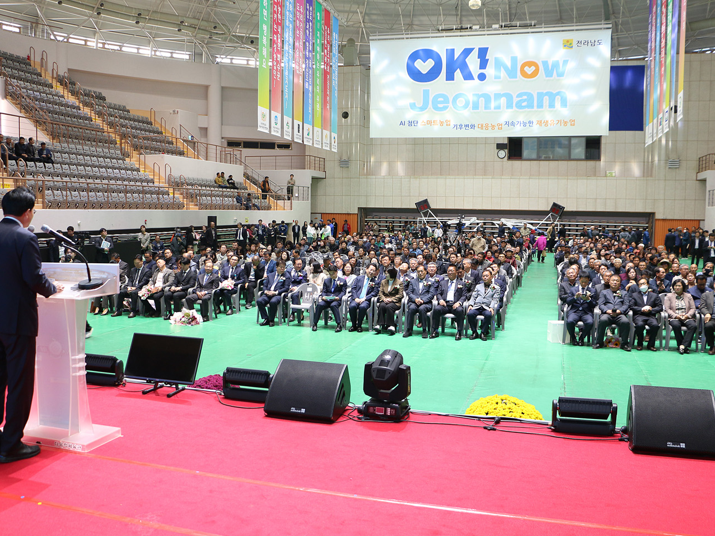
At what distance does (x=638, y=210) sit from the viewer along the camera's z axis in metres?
30.4

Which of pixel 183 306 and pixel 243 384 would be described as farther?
pixel 183 306

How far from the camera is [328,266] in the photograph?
11.1 m

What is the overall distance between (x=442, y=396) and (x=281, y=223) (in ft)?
69.9

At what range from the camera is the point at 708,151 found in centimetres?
2918

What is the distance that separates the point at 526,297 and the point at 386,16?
21189 mm

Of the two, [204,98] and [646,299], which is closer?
[646,299]

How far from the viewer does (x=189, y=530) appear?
303cm

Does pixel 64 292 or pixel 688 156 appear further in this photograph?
pixel 688 156

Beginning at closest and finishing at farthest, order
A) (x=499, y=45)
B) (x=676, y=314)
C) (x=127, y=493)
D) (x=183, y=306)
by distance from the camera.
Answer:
1. (x=127, y=493)
2. (x=676, y=314)
3. (x=183, y=306)
4. (x=499, y=45)

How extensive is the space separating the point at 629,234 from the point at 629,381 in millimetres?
21593

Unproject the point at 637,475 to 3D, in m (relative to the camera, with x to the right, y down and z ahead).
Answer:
(1.87, 1.39, 3.93)

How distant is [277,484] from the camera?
361 centimetres

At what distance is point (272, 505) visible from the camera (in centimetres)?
334

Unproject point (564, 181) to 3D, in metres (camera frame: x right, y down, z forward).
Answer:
(10.98, -4.58, 31.15)

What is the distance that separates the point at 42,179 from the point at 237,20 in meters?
18.6

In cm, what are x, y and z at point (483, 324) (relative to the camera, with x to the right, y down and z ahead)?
(215, 97, 1000)

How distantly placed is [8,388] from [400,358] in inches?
117

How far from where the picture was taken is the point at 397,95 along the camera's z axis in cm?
1609

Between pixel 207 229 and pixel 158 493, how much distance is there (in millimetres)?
17773

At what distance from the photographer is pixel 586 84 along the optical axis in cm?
1551

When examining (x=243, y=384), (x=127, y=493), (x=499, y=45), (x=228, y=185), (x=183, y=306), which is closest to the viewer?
(x=127, y=493)

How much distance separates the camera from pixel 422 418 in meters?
5.11
